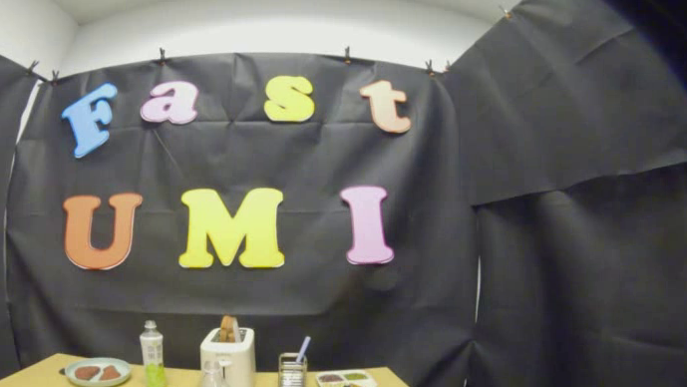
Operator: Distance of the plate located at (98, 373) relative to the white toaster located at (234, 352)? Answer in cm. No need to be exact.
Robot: Looks like 45 centimetres.
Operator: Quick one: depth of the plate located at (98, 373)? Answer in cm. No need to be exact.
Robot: 55 centimetres or so.
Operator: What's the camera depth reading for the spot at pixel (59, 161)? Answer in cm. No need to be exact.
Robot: The depth is 91 centimetres.
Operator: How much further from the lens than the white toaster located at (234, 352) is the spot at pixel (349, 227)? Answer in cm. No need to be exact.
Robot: The spot at pixel (349, 227) is 45 centimetres farther back.
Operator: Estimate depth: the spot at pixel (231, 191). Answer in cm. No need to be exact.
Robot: I'd estimate 104 centimetres.
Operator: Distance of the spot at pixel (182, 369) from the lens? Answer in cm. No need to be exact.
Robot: About 79 centimetres from the camera.
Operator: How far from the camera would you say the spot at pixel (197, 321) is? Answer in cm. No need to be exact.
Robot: About 86 centimetres.
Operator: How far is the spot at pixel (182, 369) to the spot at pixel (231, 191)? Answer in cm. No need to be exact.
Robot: About 72 centimetres, straight-line.
